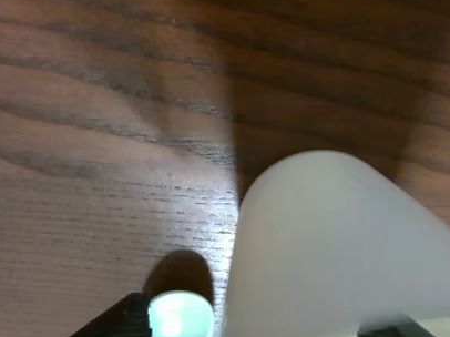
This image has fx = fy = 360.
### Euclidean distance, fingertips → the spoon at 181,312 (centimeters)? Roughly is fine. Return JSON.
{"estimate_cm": 6}

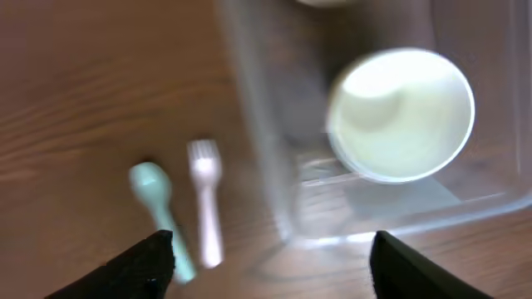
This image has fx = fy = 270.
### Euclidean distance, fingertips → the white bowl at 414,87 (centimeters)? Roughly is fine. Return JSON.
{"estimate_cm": 12}

